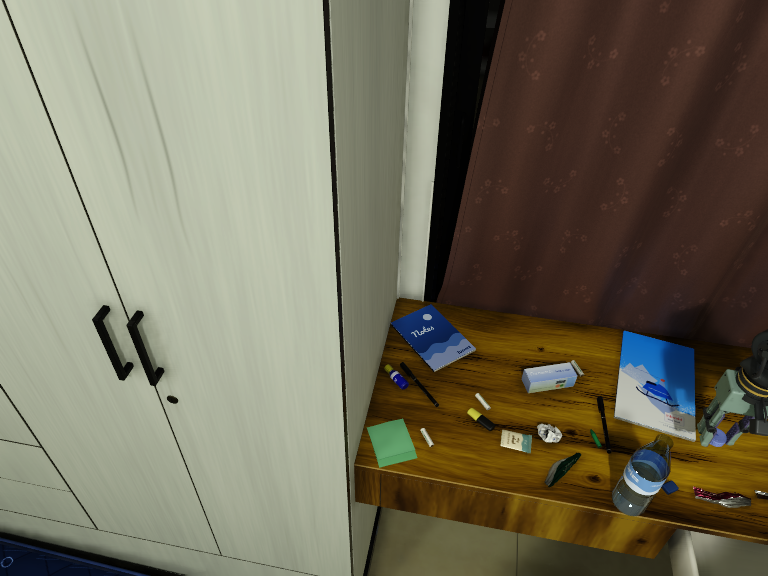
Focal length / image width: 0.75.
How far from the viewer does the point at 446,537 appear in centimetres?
183.2

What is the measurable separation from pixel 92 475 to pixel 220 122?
1016mm

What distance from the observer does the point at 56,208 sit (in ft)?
2.556

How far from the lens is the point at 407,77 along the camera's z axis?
44.45 inches

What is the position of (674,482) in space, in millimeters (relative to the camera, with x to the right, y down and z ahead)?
(571, 382, 1150)

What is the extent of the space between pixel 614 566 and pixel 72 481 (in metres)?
1.534

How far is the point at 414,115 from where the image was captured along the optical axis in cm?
118.7

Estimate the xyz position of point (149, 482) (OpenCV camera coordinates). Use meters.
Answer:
(-0.513, 0.425, 1.279)

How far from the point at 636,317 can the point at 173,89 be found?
1219 mm

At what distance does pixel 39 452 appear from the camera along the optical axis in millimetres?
1285

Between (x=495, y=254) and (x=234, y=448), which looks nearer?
(x=234, y=448)

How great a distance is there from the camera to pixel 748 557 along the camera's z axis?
3.789 feet

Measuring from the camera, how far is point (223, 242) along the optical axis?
762 mm

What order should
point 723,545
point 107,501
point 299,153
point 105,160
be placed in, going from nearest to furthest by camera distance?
point 299,153 < point 105,160 < point 723,545 < point 107,501

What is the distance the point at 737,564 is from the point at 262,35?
4.157 ft

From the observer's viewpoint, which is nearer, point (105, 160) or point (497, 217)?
point (105, 160)

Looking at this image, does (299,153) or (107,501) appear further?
(107,501)

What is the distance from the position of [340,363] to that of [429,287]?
638 mm

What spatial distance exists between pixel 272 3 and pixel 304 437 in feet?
2.376

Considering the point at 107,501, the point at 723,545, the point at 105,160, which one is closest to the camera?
the point at 105,160

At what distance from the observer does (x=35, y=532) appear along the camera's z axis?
1.630 meters

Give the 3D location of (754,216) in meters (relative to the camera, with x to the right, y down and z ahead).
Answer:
(0.727, -0.140, 1.147)

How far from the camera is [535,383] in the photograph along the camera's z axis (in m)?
1.285
